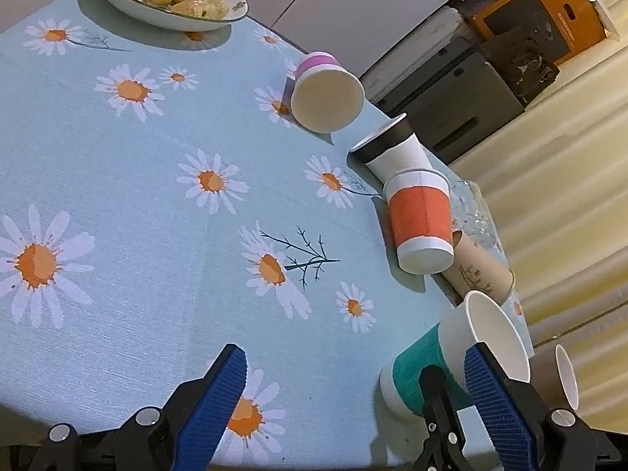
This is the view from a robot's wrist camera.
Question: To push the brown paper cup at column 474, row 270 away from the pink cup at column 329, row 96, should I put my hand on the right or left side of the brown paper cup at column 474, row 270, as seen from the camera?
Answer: left

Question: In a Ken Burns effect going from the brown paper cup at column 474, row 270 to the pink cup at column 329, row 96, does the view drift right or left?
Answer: left

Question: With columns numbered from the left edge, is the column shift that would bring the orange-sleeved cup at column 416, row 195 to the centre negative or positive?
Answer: negative

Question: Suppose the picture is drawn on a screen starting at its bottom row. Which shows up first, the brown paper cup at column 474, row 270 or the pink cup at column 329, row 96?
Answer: the brown paper cup

